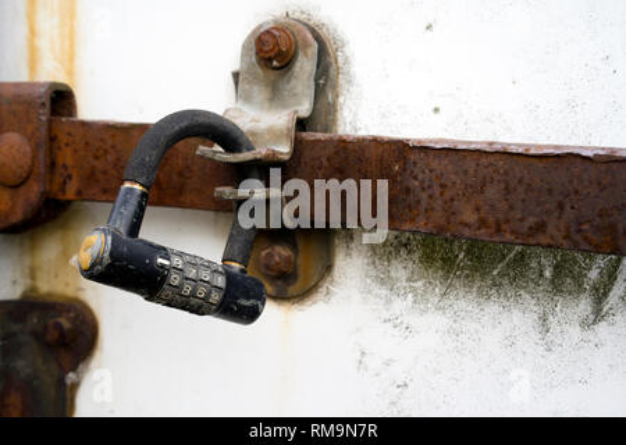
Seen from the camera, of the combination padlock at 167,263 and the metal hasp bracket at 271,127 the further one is the metal hasp bracket.
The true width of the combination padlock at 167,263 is 7.7 centimetres.
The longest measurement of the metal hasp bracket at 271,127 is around 13.3 centimetres.
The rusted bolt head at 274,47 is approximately 1.8 centimetres in width.
